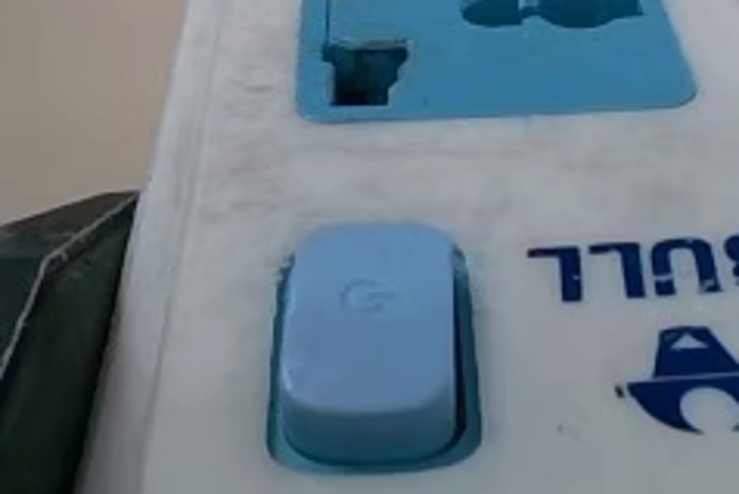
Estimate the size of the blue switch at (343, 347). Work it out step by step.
Actual size ≈ 1.1 cm
Edges: (274, 347), (470, 347)
Size in pixels = 470 - 274 = 196 px
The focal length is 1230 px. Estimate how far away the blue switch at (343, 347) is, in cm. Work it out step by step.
Distance from the camera = focal length * actual size / size in pixels = 1230 * 1.1 / 196 = 6.9 cm
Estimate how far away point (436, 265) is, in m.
0.07
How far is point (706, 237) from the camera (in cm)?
7.9
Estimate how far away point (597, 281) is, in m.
0.08
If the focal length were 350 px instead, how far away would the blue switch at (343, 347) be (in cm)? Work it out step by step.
Distance from the camera = focal length * actual size / size in pixels = 350 * 1.1 / 196 = 2.0 cm
